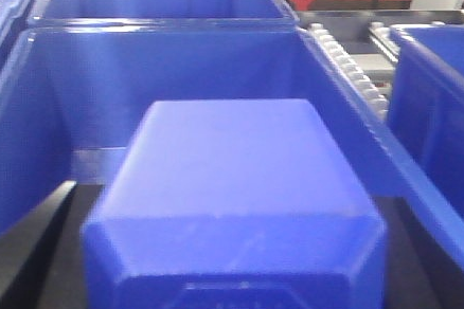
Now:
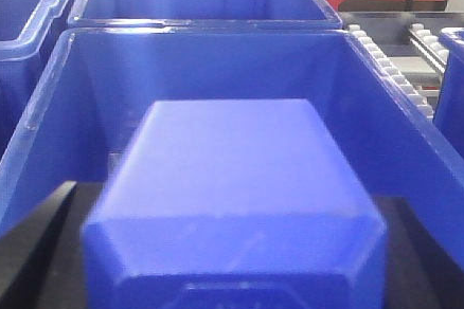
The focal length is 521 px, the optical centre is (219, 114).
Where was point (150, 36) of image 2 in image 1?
[111, 35]
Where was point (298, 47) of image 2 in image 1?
[255, 44]
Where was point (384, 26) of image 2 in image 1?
[345, 25]
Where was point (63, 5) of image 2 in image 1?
[23, 5]
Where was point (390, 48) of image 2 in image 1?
[352, 45]
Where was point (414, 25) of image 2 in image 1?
[374, 24]
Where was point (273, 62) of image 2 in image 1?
[232, 60]
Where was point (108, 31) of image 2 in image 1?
[70, 30]
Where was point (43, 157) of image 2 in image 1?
[2, 153]
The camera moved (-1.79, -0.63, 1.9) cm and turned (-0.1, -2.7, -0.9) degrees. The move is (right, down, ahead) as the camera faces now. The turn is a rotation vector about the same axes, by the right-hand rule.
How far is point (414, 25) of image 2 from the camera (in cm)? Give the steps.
In image 1: (374, 24)
Lens distortion: small
Corrected for the turn = (374, 24) rotated by (0.1, 2.7, 0.9) degrees = (403, 24)
Shift in x = 403 - 414 = -11 px
Pixels from centre = 403 - 219 = 184 px
Depth = (focal length * move right - pixels from centre * move ahead) / shift = (521 * (-1.79) - 184 * 1.9) / (-11) = (-932.59 - 349.6) / (-11) = -1282.19 / (-11) = 116.6 cm
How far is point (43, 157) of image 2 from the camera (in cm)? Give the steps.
In image 1: (2, 153)
Lens distortion: small
Corrected for the turn = (2, 153) rotated by (0.1, 2.7, 0.9) degrees = (30, 148)
Shift in x = 30 - 43 = -13 px
Pixels from centre = 30 - 219 = -189 px
Depth = (focal length * move right - pixels from centre * move ahead) / shift = (521 * (-1.79) - (-189) * 1.9) / (-13) = (-932.59 - (-359.1)) / (-13) = -573.49 / (-13) = 44.1 cm
